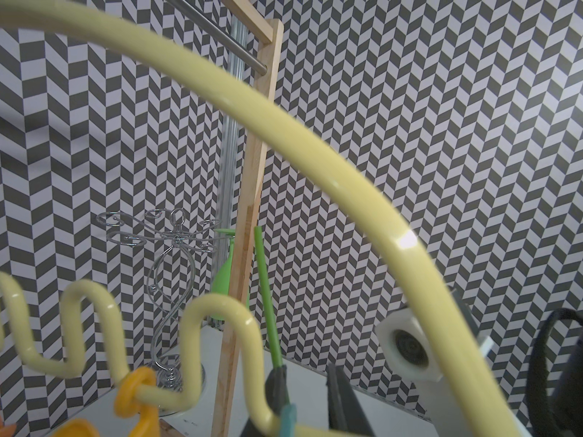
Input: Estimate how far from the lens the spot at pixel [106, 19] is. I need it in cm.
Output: 4.5 centimetres.
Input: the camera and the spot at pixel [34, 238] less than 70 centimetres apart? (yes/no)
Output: Yes.
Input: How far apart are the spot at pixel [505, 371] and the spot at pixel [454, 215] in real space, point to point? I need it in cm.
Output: 35.7 centimetres.
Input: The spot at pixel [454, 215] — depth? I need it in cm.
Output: 54.2 centimetres.
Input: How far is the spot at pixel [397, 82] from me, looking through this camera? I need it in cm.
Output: 55.8 centimetres.
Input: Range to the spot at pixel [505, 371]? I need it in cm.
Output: 53.4 centimetres.
